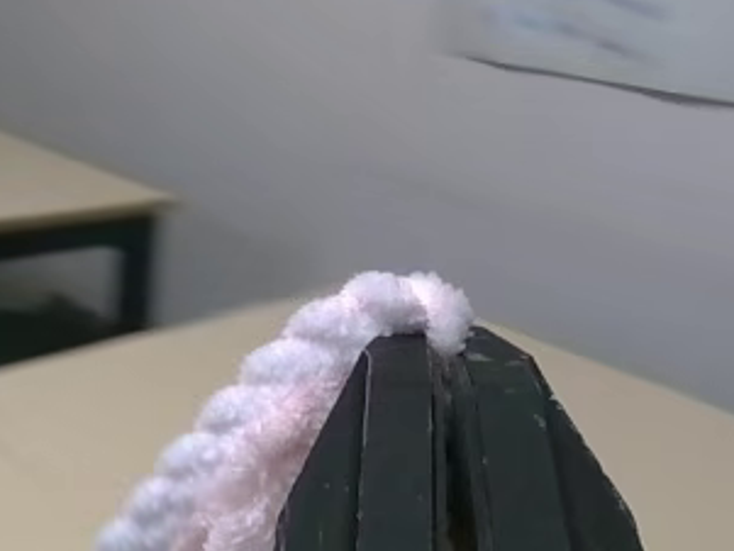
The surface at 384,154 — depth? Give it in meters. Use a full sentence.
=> The depth of the surface at 384,154 is 1.57 m.
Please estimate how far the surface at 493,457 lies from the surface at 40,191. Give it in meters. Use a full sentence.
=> The actual distance between the surface at 493,457 and the surface at 40,191 is close to 1.46 m.
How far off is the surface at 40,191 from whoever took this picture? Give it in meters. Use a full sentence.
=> The surface at 40,191 is at a depth of 1.45 m.
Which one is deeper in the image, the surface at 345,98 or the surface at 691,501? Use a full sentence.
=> Of the pair the surface at 691,501 and the surface at 345,98, the one farther out is the surface at 345,98.
